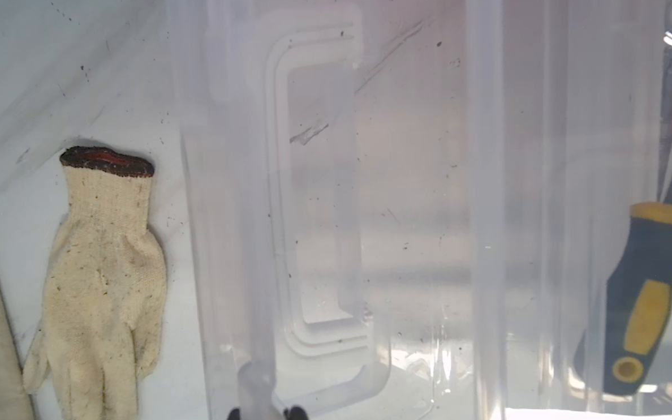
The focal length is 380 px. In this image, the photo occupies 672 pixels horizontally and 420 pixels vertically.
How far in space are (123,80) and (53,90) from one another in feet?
0.188

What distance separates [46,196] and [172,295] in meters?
0.121

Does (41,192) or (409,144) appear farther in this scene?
(41,192)

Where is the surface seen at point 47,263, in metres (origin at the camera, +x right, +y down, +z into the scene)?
(-0.225, 0.039, 0.263)

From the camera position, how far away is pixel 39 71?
0.244 m

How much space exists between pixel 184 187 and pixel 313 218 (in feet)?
0.302

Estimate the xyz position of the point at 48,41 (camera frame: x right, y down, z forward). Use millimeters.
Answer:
(-203, -113, 240)

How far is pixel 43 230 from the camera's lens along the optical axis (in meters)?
0.259

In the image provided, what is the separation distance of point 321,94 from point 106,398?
26.9cm

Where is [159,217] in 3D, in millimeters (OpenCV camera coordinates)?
(-125, 5, 251)

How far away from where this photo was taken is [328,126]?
226 millimetres

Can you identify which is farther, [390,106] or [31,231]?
[31,231]

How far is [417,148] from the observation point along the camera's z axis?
218mm

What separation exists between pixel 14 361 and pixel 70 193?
15.2 cm

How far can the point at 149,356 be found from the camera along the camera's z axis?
0.859ft

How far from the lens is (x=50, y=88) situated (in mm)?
245

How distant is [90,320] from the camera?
263mm

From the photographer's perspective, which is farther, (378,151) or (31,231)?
(31,231)

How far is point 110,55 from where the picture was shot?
9.43 inches

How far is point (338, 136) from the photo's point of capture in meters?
0.225

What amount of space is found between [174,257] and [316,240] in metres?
0.103
